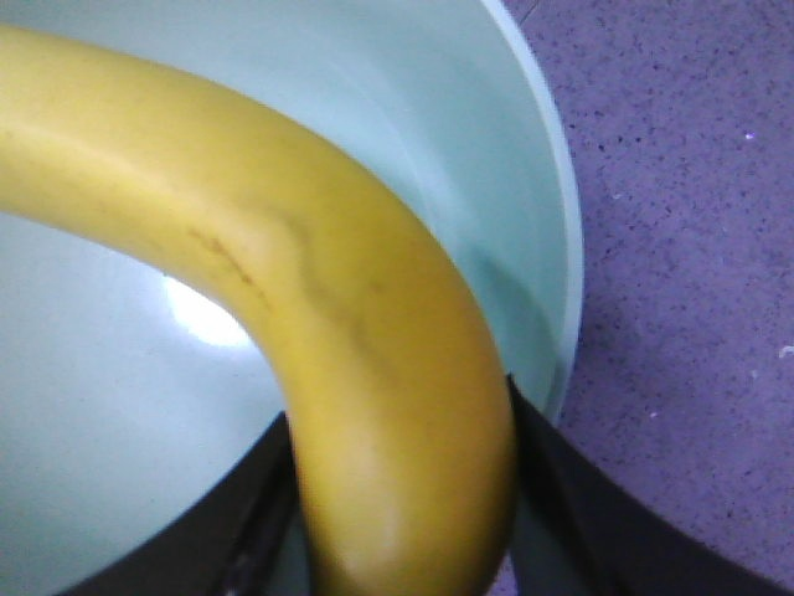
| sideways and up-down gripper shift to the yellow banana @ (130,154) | left: 4.2 cm, up: 5.7 cm |
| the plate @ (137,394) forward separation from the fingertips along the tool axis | 8.6 cm |
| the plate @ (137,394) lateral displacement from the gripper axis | left: 9.2 cm |
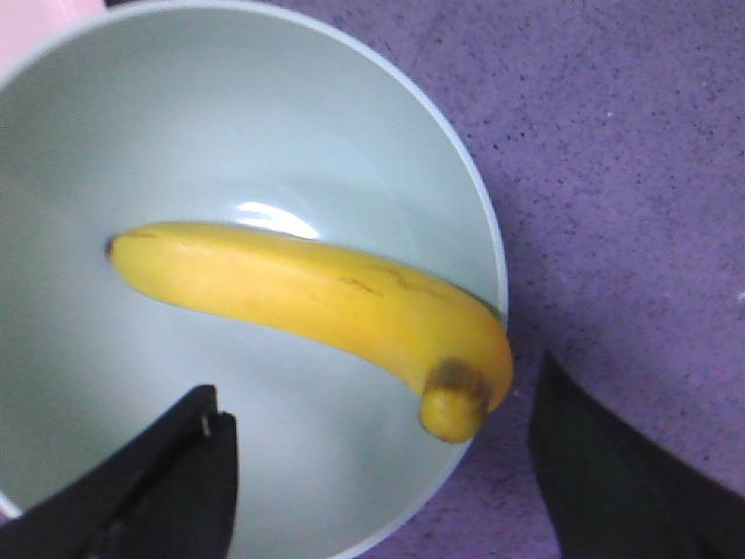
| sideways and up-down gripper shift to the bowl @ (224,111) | left: 6.6 cm, up: 4.6 cm |
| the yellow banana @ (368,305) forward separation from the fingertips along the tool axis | 9.9 cm |
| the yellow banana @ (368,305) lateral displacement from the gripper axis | left: 0.4 cm |
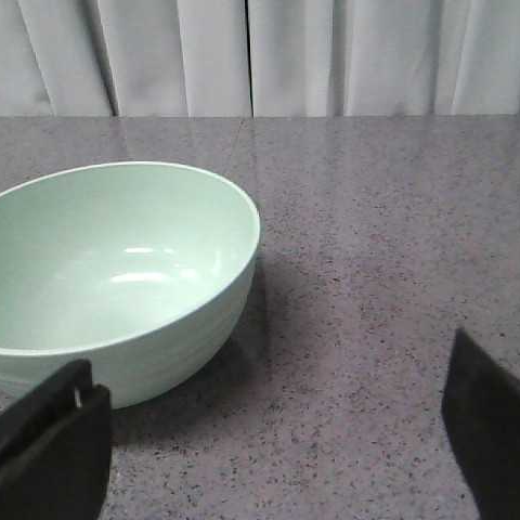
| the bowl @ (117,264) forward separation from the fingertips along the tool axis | 28.2 cm |
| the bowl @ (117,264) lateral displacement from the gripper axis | left: 11.6 cm |
